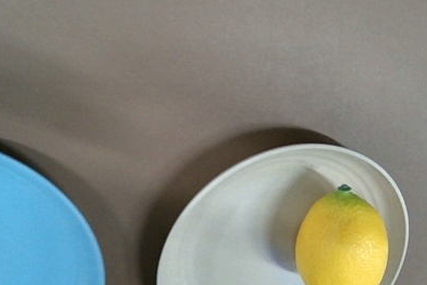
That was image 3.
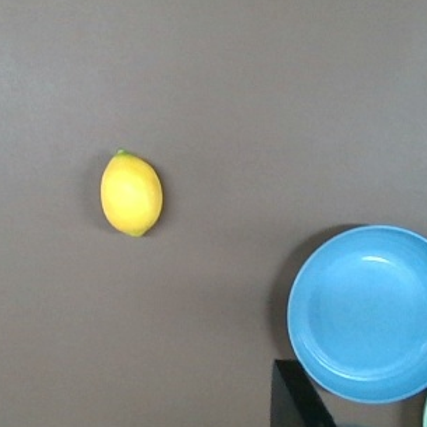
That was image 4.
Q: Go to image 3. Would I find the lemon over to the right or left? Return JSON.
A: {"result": "right"}
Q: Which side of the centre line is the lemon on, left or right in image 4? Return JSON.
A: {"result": "left"}
